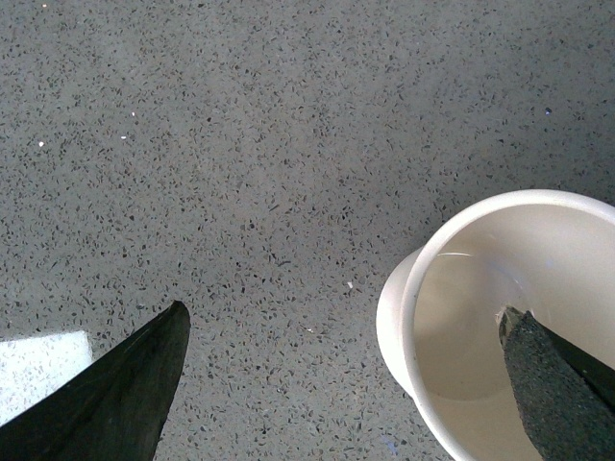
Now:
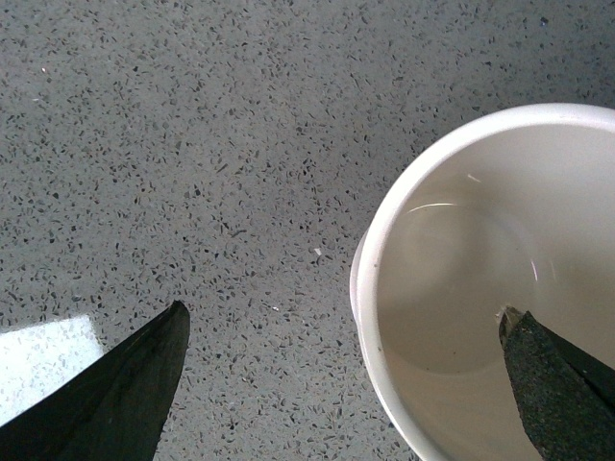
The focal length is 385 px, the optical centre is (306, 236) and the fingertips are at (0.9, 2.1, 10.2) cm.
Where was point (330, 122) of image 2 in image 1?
[367, 177]
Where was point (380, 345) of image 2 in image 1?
[415, 356]
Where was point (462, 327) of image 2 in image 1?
[470, 361]
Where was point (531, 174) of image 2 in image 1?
[532, 238]
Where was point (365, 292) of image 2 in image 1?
[407, 316]
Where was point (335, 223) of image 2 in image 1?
[366, 262]
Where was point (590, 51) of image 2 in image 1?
[585, 138]
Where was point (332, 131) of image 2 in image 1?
[368, 184]
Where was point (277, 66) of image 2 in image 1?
[326, 128]
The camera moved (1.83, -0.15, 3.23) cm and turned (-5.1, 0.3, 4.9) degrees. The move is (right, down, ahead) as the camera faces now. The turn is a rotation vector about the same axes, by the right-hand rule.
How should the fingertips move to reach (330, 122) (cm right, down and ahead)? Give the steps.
Same point in image 1: (367, 177)
Lens distortion: small
Corrected for the turn = (367, 177) rotated by (5.1, -0.3, -4.9) degrees = (359, 136)
Disparity in x = 359 - 330 = 29 px
Pixels from centre = 359 - 306 = 53 px
Depth = (focal length * move right - pixels from centre * move ahead) / disparity = (385 * 1.83 - 53 * 3.23) / 29 = (704.55 - 171.19) / 29 = 533.36 / 29 = 18.4 cm
Right of the camera = (x - centre x) * depth / focal length = (330 - 306) * 18.4 / 385 = 1.1 cm
Down from the camera = (y - centre y) * depth / focal length = (122 - 236) * 18.4 / 385 = -5.4 cm
From the fingertips = (right, down, depth) - fingertips = (1.1, -5.4, 18.4) - (0.9, 2.1, 10.2) = (0.2, -7.5, 8.2) cm
Would closing now pinch that exact spot? no
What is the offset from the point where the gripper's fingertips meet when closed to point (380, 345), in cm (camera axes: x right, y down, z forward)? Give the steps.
Same point in image 1: (415, 356)
Lens distortion: small
Corrected for the turn = (415, 356) rotated by (5.1, -0.3, -4.9) degrees = (419, 310)
Disparity in x = 419 - 380 = 39 px
Pixels from centre = 419 - 306 = 113 px
Depth = (focal length * move right - pixels from centre * move ahead) / disparity = (385 * 1.83 - 113 * 3.23) / 39 = (704.55 - 364.99) / 39 = 339.56 / 39 = 8.7 cm
Right of the camera = (x - centre x) * depth / focal length = (380 - 306) * 8.7 / 385 = 1.7 cm
Down from the camera = (y - centre y) * depth / focal length = (345 - 236) * 8.7 / 385 = 2.5 cm
From the fingertips = (right, down, depth) - fingertips = (1.7, 2.5, 8.7) - (0.9, 2.1, 10.2) = (0.8, 0.4, -1.5) cm
Would closing now pinch that exact spot? yes
